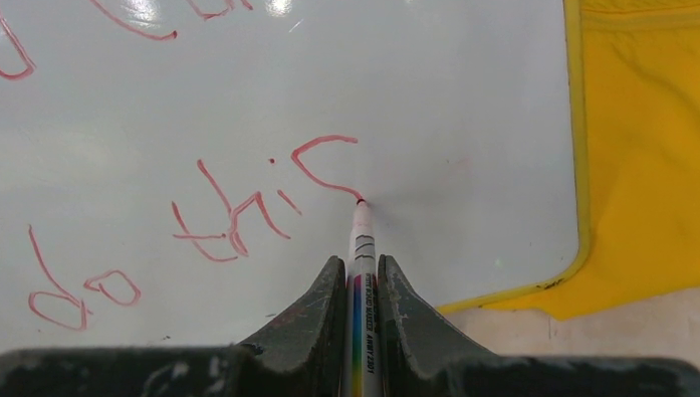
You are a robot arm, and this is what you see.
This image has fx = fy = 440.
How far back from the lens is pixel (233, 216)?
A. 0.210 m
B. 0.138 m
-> A
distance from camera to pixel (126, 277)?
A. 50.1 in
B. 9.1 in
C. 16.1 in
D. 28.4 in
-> B
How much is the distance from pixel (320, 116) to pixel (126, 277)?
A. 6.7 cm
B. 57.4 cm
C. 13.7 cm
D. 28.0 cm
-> C
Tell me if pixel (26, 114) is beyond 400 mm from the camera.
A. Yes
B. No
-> B
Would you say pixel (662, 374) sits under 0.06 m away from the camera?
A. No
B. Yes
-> B
